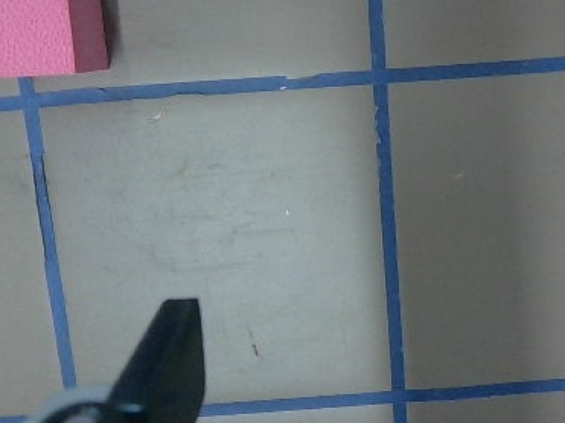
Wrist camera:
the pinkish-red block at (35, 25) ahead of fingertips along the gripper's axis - 27.2 cm.
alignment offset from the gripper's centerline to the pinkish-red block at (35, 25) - 21.1 cm left / 4.9 cm up.
